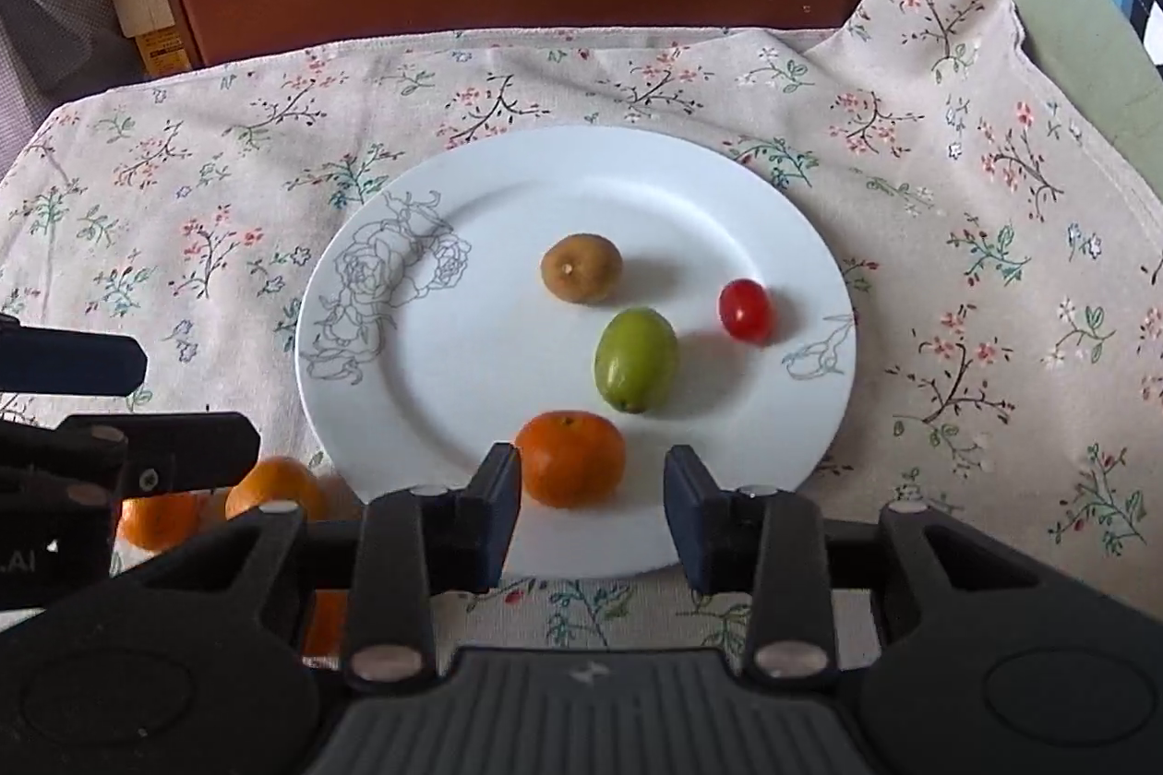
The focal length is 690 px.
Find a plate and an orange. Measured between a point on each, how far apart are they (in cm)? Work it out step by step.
Plate: pixel (430, 339), depth ≈ 25.1 cm
Orange: pixel (574, 455), depth ≈ 19.3 cm
Gap across the image ≈ 6.2 cm
Depth gap = 25.1 − 19.3 = 5.8 cm
Distance = √(gap across the image² + depth gap²) = √(6.2² + 5.8²) = 8.5 cm
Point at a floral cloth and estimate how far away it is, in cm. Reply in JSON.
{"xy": [1061, 380], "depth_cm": 23.1}
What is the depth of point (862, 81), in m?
0.360
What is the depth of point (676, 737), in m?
0.047
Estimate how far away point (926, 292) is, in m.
0.270
